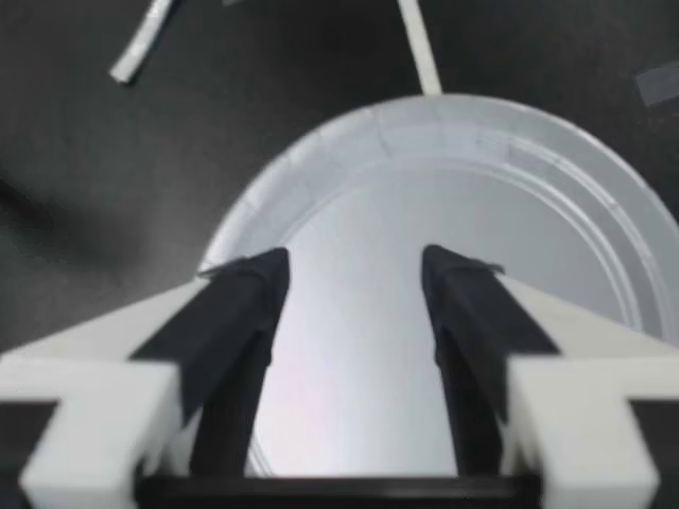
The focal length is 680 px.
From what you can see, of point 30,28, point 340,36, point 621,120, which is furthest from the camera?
point 30,28

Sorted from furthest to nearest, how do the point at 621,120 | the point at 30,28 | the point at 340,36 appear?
the point at 30,28, the point at 340,36, the point at 621,120

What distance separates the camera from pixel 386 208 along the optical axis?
0.360 meters

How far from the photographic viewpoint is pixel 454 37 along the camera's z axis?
1.234 feet

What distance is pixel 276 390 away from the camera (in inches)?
13.87

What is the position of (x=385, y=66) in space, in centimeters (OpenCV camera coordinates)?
(2.8, -11.3, 38.6)

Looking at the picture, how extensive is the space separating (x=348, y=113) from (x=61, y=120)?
0.716 ft

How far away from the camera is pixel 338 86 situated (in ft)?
1.291

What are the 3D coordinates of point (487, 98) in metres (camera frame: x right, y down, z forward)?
(0.080, -0.088, 0.359)

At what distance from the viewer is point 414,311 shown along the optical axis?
339 mm

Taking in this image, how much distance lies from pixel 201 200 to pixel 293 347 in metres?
0.112

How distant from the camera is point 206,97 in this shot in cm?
42.6

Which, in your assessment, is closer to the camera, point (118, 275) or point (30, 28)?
point (118, 275)

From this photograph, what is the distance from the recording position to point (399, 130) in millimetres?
364

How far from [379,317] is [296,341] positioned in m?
0.047

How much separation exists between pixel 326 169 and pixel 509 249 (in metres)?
0.110

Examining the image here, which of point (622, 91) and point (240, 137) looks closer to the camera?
point (622, 91)

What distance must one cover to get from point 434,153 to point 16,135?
304 mm

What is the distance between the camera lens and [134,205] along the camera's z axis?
1.384 ft

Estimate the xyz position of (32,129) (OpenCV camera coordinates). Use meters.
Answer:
(-0.213, -0.094, 0.472)

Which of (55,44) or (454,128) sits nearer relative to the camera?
(454,128)

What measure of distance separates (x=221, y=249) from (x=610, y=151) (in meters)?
0.207

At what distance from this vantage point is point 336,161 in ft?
1.222
